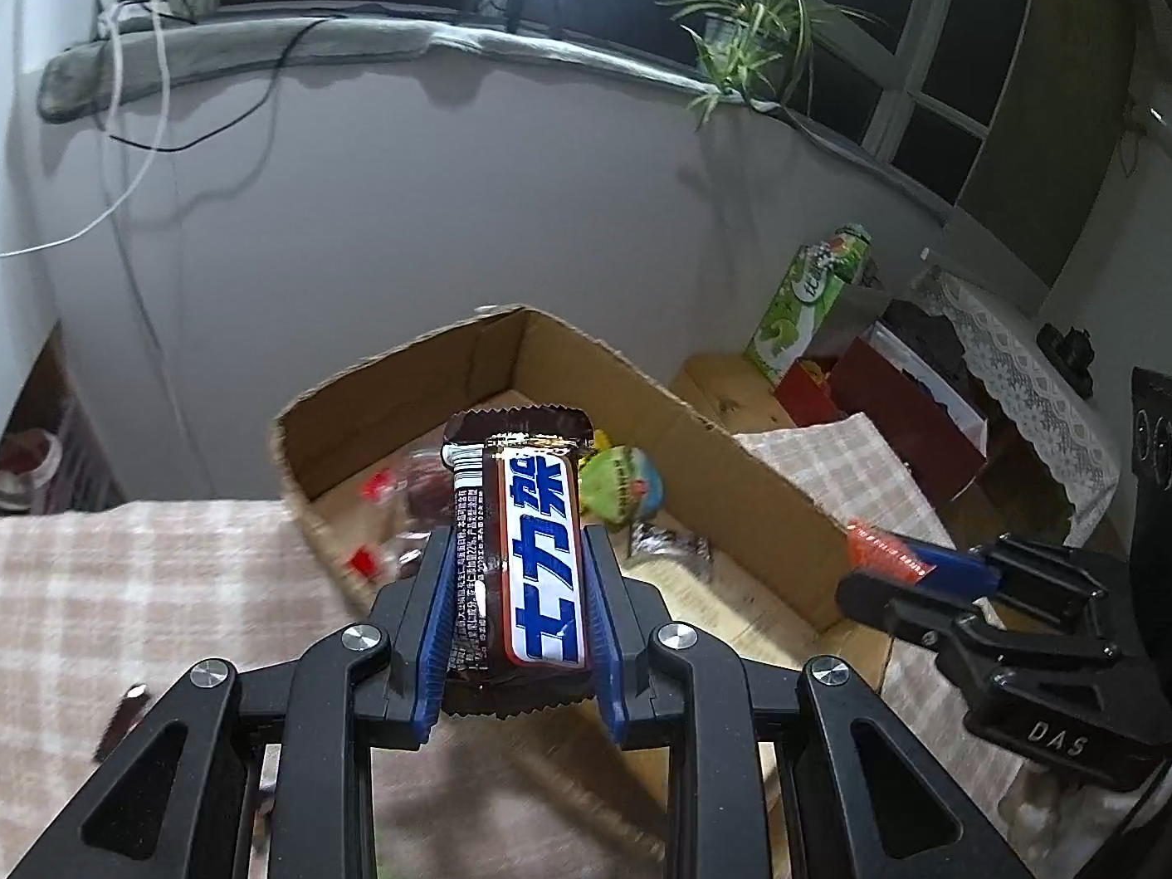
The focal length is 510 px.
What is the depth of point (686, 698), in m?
0.063
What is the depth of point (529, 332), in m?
0.288
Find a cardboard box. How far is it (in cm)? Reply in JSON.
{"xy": [342, 432], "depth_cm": 22.3}
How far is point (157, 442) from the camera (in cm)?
61.6
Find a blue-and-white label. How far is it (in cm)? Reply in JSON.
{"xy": [544, 597], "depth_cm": 9.8}
